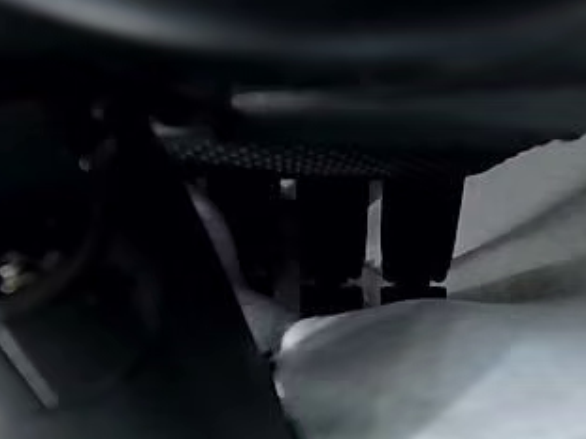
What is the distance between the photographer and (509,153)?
3.40 inches

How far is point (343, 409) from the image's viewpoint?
91mm

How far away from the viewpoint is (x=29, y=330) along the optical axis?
2.16 inches

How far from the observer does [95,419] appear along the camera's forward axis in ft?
0.198

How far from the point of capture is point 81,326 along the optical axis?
56mm

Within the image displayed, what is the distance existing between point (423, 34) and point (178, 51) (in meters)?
0.024

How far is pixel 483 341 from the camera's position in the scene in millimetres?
97

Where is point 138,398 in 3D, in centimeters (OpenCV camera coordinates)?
(-1.7, 2.0, 6.1)

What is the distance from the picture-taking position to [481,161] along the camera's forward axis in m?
0.088

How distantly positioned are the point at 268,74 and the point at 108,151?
0.72 inches

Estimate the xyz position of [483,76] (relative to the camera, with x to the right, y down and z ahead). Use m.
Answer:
(0.020, -0.015, 0.064)

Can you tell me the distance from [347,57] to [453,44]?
0.010 meters

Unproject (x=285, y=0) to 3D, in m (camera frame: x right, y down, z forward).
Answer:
(-0.001, -0.019, 0.056)

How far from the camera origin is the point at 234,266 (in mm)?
104

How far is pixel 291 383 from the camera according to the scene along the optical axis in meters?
0.093
